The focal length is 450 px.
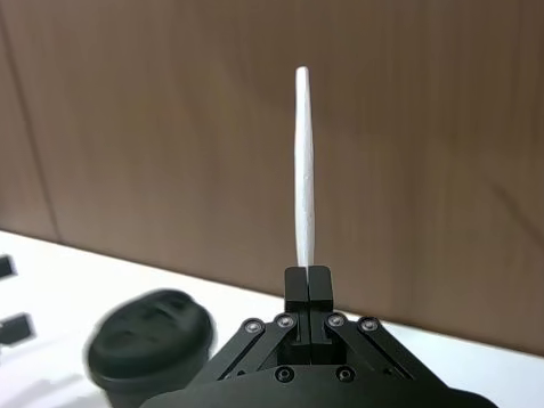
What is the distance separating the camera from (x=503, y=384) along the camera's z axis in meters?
0.335

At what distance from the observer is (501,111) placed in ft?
1.067

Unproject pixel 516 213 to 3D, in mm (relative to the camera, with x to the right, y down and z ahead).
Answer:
(195, 8, 354)

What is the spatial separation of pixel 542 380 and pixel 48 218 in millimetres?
606

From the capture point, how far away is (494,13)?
299mm

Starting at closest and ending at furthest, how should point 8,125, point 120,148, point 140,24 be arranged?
1. point 140,24
2. point 120,148
3. point 8,125

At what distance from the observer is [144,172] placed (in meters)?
0.515

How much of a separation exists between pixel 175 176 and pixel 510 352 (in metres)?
0.361

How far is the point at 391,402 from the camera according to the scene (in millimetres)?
109

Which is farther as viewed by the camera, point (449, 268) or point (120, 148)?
point (120, 148)

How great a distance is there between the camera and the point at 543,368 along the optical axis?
0.344 meters

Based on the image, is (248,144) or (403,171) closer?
(403,171)

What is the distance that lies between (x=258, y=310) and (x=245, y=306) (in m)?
0.015

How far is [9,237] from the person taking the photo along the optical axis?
617mm

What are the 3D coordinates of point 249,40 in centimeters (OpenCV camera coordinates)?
(-2.0, -14.4, 38.8)

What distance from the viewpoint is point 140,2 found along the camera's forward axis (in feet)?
1.371

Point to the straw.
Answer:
(307, 169)

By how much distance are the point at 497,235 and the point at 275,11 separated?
0.861 feet
